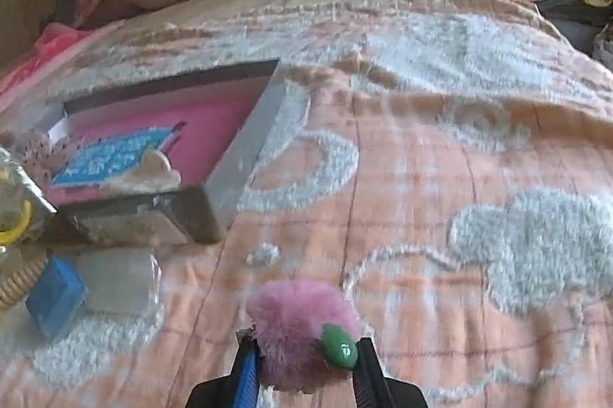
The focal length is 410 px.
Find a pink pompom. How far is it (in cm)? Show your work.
Pixel: (289, 312)
Edge pixels: (257, 343), (359, 322)
Apparent size = sqrt((359 - 257)^2 + (343 - 322)^2) = 104 px
Real size ≈ 3.0 cm
Distance from the camera = focal length * real size / apparent size = 410 * 3.0 / 104 = 11.8 cm
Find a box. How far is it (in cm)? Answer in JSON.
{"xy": [218, 114], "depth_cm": 38.0}
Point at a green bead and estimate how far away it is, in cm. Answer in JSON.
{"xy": [337, 345], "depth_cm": 10.9}
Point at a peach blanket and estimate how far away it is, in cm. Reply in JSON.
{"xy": [532, 258], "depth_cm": 20.3}
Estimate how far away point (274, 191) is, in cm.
27.0
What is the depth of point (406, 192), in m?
0.248
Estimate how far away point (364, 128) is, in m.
0.308
